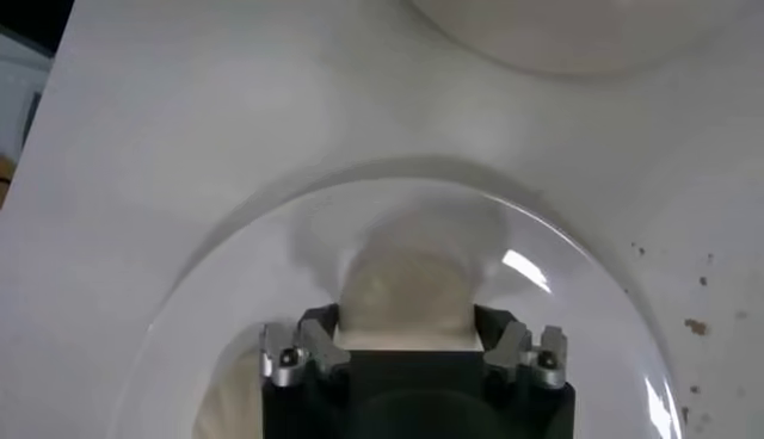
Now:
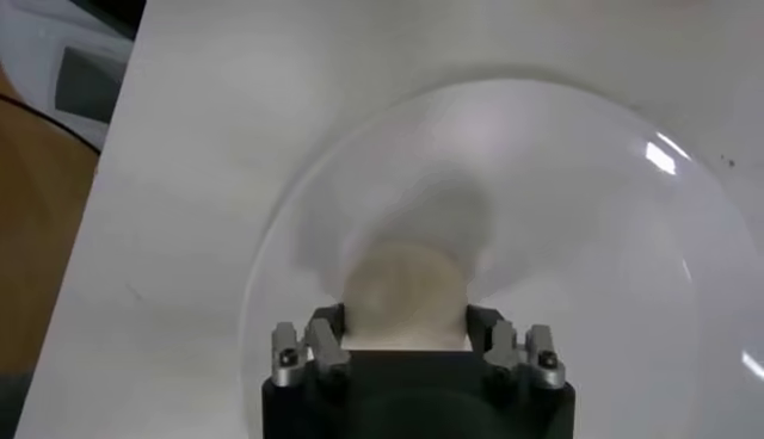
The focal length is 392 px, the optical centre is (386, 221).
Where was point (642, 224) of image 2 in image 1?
[548, 318]
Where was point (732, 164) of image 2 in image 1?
[642, 251]
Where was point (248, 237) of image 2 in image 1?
[139, 334]
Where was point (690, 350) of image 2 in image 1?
out of view
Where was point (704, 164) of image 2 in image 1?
[616, 250]
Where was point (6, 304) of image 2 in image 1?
out of view
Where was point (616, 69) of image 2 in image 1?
[523, 154]
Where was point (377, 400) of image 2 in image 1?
on the gripper
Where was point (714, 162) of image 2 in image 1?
[625, 249]
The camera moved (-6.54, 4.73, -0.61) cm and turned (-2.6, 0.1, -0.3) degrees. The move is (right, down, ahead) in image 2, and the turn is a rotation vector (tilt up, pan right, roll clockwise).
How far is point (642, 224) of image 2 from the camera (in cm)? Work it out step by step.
In image 1: (548, 318)
Lens distortion: small
With the camera's turn undone = (548, 318) rotated by (2.6, -0.1, 0.3) degrees = (545, 300)
Parallax in x = 545 - 642 = -97 px
Pixels from centre = 545 - 386 = 159 px
Depth = (focal length * move right - pixels from centre * move ahead) / parallax = (392 * (-6.54) - 159 * (-0.61)) / (-97) = (-2563.68 - (-96.99)) / (-97) = -2466.69 / (-97) = 25.4 cm
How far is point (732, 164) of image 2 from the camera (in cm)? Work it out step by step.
In image 1: (642, 251)
Lens distortion: small
With the camera's turn undone = (642, 251) rotated by (2.6, -0.1, 0.3) degrees = (640, 234)
Parallax in x = 640 - 732 = -92 px
Pixels from centre = 640 - 386 = 254 px
Depth = (focal length * move right - pixels from centre * move ahead) / parallax = (392 * (-6.54) - 254 * (-0.61)) / (-92) = (-2563.68 - (-154.94)) / (-92) = -2408.74 / (-92) = 26.2 cm
